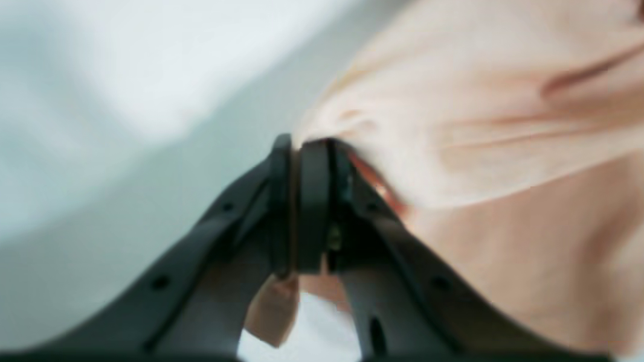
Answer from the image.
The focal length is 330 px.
Along the optical axis, the spot at pixel (x=35, y=84) lies beyond the spot at pixel (x=313, y=154) by 2.3 cm.
The z-distance from the camera to the spot at pixel (x=473, y=207) is 15.0 cm.
From the lens, the spot at pixel (x=396, y=11) is about 14.9 cm away.
